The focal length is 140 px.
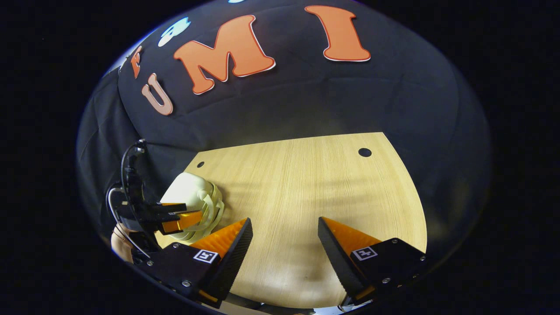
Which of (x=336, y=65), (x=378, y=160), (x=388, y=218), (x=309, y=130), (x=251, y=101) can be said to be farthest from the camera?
(x=309, y=130)

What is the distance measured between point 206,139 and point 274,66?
0.581 meters

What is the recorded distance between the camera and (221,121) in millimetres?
602

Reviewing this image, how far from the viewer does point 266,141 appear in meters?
0.701

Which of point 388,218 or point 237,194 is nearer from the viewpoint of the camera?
point 388,218

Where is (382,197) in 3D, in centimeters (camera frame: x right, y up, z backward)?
(30.9, -12.2, -33.2)

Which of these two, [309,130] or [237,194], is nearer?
[237,194]

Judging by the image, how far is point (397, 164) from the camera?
394mm

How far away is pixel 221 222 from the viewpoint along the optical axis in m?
0.412

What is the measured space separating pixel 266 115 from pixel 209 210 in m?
0.453

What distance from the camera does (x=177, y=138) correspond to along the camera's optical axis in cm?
73.0

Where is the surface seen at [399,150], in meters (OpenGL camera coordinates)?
(0.632, 0.068, -0.550)

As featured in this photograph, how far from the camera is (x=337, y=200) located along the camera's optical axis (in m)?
0.381

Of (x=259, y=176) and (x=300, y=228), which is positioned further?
(x=259, y=176)

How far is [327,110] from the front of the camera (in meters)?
0.491

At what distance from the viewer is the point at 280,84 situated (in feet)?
1.384

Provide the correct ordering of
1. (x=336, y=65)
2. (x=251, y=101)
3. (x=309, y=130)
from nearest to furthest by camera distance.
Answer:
(x=336, y=65) → (x=251, y=101) → (x=309, y=130)

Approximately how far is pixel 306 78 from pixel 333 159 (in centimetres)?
34.6

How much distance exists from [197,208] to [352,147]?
60.0cm

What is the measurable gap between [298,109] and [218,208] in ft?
1.628

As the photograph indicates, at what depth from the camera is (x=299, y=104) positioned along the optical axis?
0.488 m

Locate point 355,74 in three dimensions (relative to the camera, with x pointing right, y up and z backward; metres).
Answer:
(0.253, 0.331, -0.333)

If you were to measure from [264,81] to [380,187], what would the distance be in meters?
0.555
